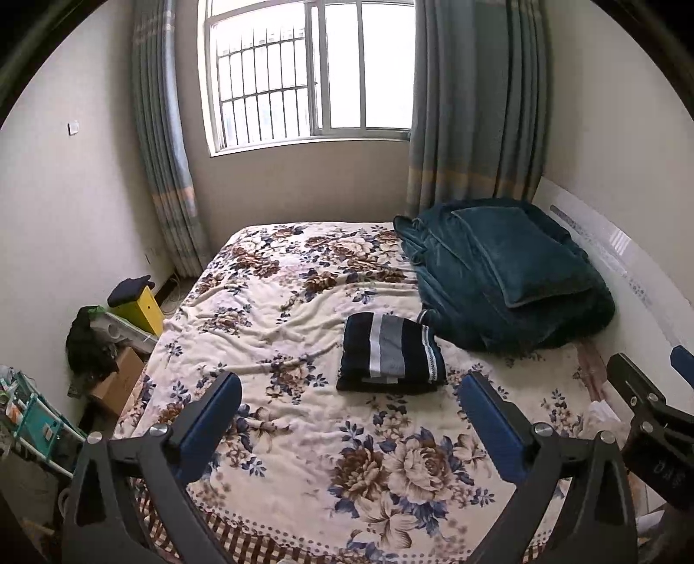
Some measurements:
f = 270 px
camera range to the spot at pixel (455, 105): 1123 mm
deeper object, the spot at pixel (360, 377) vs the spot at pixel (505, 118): the spot at pixel (505, 118)
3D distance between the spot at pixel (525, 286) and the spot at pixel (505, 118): 1135 mm
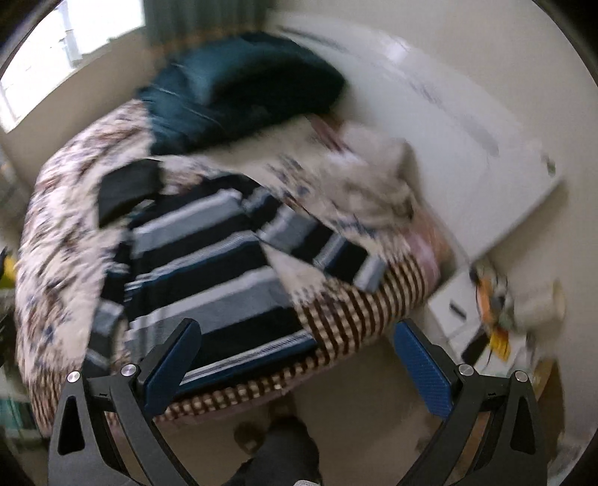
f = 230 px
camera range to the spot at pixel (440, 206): 670 mm
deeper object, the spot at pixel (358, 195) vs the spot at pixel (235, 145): the spot at pixel (235, 145)
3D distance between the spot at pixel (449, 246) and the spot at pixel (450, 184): 206 mm
